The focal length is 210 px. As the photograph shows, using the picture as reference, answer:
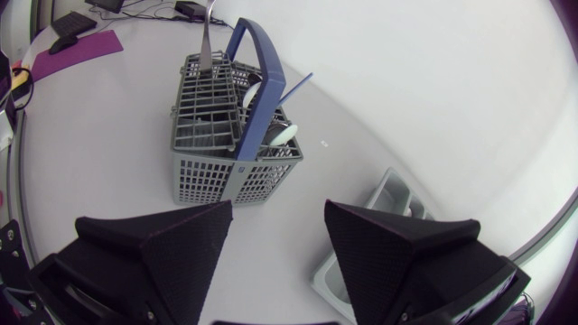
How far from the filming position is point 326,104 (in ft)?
2.21

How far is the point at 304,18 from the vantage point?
0.66m

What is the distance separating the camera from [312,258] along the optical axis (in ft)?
0.94

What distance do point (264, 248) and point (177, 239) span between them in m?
0.24

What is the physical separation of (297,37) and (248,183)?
0.68 metres

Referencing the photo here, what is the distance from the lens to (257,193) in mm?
280

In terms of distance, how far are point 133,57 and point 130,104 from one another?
0.23 metres

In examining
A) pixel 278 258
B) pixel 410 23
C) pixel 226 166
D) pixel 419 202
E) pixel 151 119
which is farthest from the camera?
pixel 410 23

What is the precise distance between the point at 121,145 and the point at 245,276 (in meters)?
0.28

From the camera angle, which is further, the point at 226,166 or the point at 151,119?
the point at 151,119

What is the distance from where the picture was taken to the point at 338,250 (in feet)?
0.30

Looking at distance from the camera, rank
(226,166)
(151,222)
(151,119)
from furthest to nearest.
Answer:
(151,119) > (226,166) > (151,222)

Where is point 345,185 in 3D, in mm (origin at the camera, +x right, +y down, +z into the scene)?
(142, 74, 434)

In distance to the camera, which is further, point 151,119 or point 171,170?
point 151,119

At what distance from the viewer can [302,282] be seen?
0.825ft

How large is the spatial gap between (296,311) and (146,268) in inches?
10.34

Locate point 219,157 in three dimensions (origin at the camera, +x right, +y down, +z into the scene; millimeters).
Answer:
(-62, 5, 204)

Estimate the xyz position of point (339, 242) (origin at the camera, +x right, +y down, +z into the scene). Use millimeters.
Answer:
(29, 44, 91)

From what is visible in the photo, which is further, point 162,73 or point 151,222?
point 162,73

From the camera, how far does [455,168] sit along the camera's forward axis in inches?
20.80

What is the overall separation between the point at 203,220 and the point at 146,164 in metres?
0.26

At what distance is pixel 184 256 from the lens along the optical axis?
0.06 meters

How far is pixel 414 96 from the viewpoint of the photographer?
552 mm
